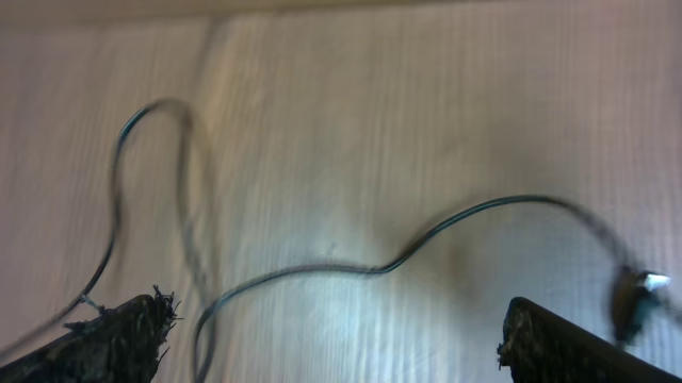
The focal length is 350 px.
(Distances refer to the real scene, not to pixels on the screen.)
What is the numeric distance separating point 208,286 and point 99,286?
108 millimetres

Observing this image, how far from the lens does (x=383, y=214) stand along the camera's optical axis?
0.874 feet

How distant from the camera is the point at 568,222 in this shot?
23.9 cm

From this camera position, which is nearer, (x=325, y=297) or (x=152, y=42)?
(x=325, y=297)

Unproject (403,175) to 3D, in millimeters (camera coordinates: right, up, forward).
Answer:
(50, 11, 267)

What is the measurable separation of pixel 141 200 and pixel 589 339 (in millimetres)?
334

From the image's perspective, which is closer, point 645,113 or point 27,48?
point 645,113

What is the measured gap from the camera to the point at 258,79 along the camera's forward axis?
0.304m

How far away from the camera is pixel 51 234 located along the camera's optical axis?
32.6 cm

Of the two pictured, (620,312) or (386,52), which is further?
(386,52)

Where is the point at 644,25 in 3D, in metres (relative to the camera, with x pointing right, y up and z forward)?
(0.221, 0.119, 0.248)

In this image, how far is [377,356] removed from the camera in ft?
0.828

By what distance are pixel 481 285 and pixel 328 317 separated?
114 millimetres

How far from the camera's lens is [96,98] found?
1.108 feet

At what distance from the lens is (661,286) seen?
0.224 meters

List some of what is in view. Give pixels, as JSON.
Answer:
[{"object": "blurred black cable", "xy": [469, 214]}]

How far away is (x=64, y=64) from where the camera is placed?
35.2 centimetres

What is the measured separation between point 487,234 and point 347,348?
0.133 metres
